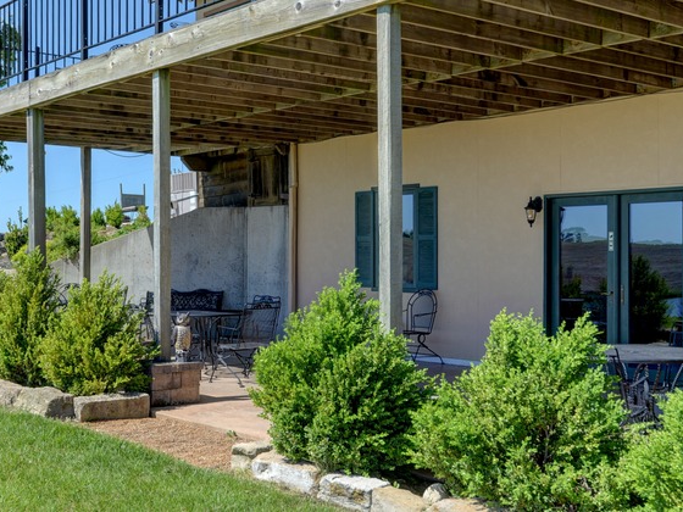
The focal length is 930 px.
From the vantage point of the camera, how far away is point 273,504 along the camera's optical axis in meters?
4.66

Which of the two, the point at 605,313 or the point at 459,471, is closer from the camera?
the point at 459,471

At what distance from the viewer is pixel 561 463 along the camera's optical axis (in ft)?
13.2

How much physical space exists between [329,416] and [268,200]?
7.97 metres

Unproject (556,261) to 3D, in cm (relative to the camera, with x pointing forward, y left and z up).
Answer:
(933, -214, -5)

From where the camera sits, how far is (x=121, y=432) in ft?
21.1

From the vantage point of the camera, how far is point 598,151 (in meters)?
8.97

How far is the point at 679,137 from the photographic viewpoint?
8.37 meters

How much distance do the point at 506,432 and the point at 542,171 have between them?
5724mm

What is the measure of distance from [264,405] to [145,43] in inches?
135

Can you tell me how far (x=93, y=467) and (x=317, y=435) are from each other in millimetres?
1394

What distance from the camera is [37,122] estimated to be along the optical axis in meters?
9.05

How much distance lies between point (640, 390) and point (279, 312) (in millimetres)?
6552

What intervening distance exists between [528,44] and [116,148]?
7490 mm

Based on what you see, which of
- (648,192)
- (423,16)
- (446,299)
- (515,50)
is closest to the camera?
(423,16)

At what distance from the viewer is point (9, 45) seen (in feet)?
31.9

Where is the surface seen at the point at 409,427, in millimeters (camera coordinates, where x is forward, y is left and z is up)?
(5028, -364, -926)

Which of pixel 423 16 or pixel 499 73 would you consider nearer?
pixel 423 16

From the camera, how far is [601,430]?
4036mm

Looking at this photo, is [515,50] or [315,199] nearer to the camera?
[515,50]

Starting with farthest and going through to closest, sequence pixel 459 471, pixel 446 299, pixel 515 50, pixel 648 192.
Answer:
pixel 446 299
pixel 648 192
pixel 515 50
pixel 459 471

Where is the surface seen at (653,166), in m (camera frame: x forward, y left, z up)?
(8.55, -2.82, 0.81)

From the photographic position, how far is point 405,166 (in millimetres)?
10809
